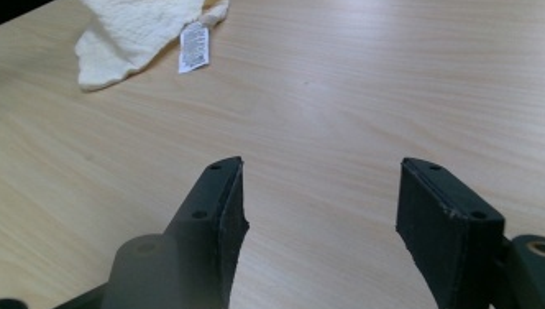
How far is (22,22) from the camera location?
1.705ft

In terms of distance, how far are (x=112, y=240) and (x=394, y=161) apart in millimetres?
160

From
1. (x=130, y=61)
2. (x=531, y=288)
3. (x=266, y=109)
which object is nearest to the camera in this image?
(x=531, y=288)

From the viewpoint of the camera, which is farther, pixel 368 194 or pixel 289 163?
pixel 289 163

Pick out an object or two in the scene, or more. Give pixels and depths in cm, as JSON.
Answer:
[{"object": "cloth", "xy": [135, 15], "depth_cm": 38.3}]

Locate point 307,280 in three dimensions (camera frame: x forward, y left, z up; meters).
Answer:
(0.156, -0.016, -0.056)

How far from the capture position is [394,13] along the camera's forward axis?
33.4cm

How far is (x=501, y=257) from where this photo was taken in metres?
0.07

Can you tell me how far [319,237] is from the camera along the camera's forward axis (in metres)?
0.17

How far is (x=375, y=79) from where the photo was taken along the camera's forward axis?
0.26m

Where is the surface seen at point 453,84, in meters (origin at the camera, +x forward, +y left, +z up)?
(0.240, -0.125, 0.048)

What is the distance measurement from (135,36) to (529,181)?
35.6cm

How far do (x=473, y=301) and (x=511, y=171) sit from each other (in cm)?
13.9

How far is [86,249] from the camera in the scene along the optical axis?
7.62 inches

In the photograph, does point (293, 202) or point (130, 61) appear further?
point (130, 61)

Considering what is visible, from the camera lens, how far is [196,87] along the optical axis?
11.69 inches

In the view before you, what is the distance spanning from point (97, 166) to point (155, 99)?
7.7 centimetres

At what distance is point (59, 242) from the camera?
0.20 metres
